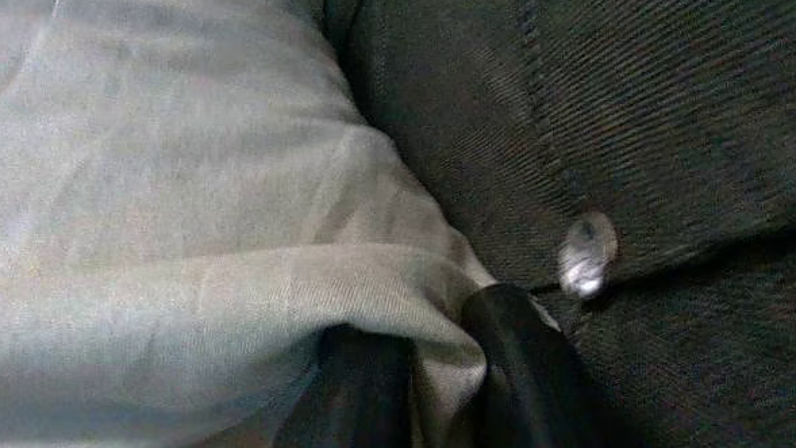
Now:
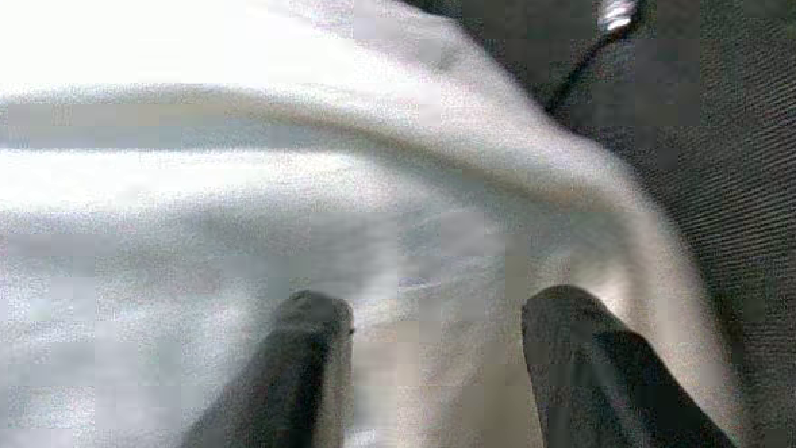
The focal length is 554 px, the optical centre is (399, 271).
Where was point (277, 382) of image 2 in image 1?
on the gripper
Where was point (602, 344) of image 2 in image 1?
on the gripper
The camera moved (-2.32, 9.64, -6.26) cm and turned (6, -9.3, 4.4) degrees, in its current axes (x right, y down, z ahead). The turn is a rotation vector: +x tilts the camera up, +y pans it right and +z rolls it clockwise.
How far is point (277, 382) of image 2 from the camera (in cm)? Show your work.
Same point in image 1: it moves with the camera, so can't triangulate
Estimated depth ≈ 6.7 cm
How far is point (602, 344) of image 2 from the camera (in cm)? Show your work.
Same point in image 1: it moves with the camera, so can't triangulate
Estimated depth ≈ 7.4 cm
